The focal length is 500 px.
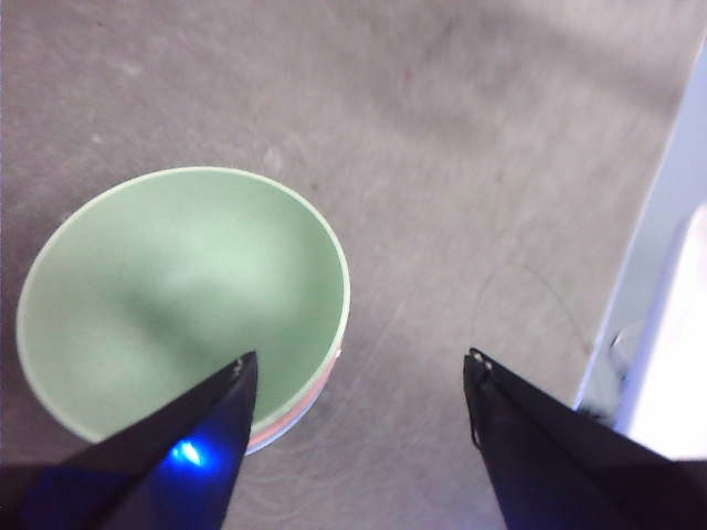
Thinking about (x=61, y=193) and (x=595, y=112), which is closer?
(x=61, y=193)

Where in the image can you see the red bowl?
(293,419)

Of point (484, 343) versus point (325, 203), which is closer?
point (484, 343)

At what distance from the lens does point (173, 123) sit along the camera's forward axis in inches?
16.48

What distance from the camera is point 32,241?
0.354 m

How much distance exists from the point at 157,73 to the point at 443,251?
11.47 inches

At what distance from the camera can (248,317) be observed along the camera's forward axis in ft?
1.004

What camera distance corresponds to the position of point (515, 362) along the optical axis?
1.224ft

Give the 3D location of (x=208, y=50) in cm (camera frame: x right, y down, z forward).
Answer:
(-14.0, -19.7, 46.0)

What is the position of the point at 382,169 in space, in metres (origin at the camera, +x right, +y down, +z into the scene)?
(0.018, -0.083, 0.431)

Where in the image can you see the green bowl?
[177,299]

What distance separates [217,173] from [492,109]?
1.032 feet

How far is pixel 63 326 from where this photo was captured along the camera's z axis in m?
0.245

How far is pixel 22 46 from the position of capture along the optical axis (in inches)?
16.86

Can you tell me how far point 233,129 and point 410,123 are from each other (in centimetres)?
15.8

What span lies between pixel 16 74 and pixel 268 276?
305mm

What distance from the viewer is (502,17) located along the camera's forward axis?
555 mm

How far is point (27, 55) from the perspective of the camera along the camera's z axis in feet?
1.395
